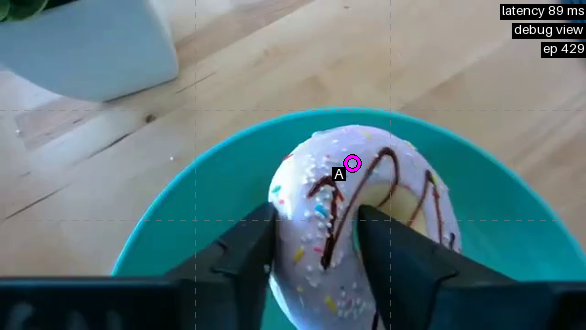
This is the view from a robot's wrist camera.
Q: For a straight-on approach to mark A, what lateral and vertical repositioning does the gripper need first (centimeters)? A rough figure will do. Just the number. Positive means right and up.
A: [1, 2]
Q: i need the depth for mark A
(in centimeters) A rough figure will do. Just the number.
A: 10
